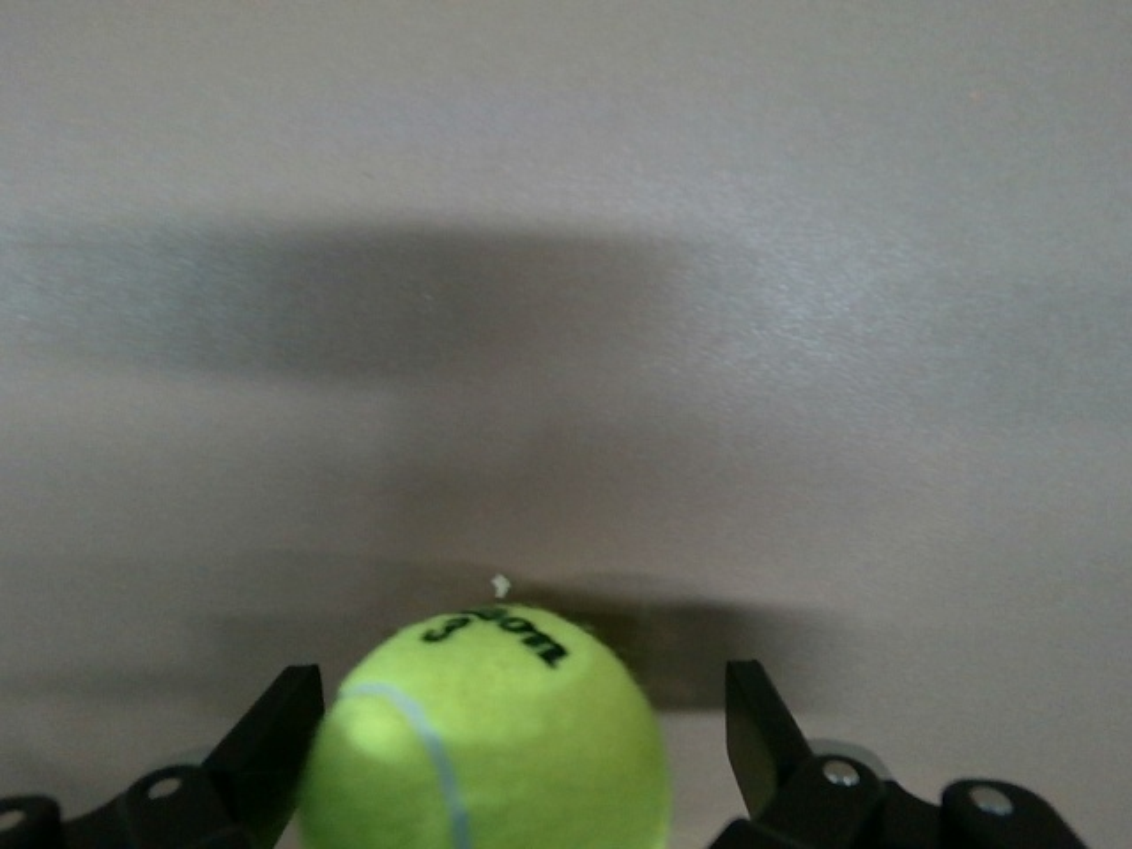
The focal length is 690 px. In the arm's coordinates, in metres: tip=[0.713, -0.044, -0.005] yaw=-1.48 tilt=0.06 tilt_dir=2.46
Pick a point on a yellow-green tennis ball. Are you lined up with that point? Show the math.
Yellow-green tennis ball: at (489, 729)
Spot straight below the gripper: (525, 676)
Gap right in the picture ≈ 0.000 m
Gap up in the picture ≈ 0.019 m (measured parallel to the ground, though from here the point appears below the landing spot)
Picture right, in the arm's axes = (cos(yaw), sin(yaw)) = (cos(-1.48), sin(-1.48)) = (0.091, -0.996)
Picture up, in the arm's axes = (-sin(yaw), cos(yaw)) = (0.996, 0.091)
Move = gap right · picture right + gap up · picture up = 0.000 · (0.091, -0.996) + 0.019 · (0.996, 0.091) = (0.019, 0.002) m
New position = tip + move = (0.713, -0.044) + (0.019, 0.002) = (0.732, -0.042) m
Distance to move = √(0.019² + 0.002²) = 0.019 m
Lined up (within 0.02 m)? 0.019 < 0.02, so yes
